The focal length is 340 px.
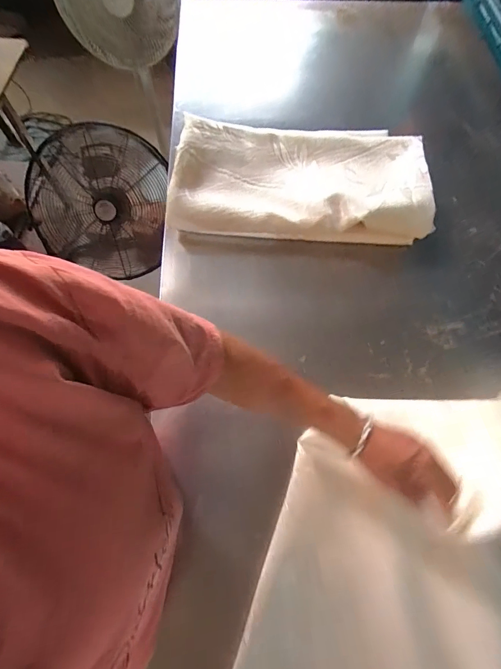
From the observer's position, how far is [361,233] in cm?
62.1

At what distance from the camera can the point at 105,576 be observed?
20.0cm

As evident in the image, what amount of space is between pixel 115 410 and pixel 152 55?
1.329 meters

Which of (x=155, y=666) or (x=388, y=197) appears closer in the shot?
(x=155, y=666)

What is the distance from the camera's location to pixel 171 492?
10.75 inches

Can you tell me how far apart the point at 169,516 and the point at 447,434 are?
14.91 inches

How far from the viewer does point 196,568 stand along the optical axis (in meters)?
0.528

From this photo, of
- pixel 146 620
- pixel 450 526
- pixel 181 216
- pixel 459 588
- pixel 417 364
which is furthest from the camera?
pixel 181 216

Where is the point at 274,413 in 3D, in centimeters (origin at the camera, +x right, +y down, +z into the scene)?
(2.7, 9.0, 38.4)

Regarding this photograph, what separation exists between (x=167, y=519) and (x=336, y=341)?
16.00 inches

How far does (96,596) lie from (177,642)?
1.311 ft

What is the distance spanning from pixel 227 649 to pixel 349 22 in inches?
57.84

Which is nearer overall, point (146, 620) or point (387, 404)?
point (146, 620)

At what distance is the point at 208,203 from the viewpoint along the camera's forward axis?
2.019 ft

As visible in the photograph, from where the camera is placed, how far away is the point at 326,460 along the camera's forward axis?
487mm

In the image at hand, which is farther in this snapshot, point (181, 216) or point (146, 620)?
point (181, 216)

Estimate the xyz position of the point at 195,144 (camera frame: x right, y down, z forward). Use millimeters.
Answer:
(-107, -369, 656)

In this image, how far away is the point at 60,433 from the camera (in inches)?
7.26

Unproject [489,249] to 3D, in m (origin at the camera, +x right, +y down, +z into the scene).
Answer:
(0.463, -0.164, 0.654)

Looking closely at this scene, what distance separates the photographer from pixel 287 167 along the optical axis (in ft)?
2.235

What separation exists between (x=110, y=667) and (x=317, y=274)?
1.882 ft

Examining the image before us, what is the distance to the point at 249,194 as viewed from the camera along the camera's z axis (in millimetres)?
647

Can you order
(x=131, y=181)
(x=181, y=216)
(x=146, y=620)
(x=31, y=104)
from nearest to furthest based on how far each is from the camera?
(x=146, y=620) < (x=181, y=216) < (x=131, y=181) < (x=31, y=104)
